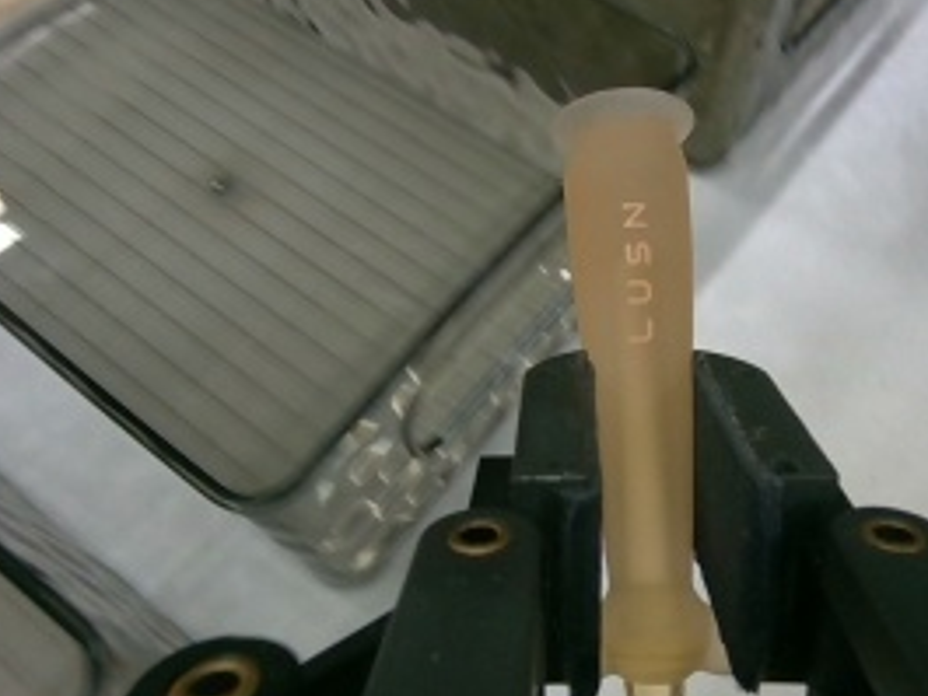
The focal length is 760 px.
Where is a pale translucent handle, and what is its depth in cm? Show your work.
Pixel: (621, 127)
Edges: (620, 92), (644, 682)
Span in the image = sqrt((644 - 620)**2 + (682 - 92)**2) = 590 px
Physical span ~ 7.1 cm
Distance = focal length * physical span / span in the image = 760 * 7.1 / 590 = 9.1 cm
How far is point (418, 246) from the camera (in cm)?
25.2
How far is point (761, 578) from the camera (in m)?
0.07
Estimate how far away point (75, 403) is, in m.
0.22
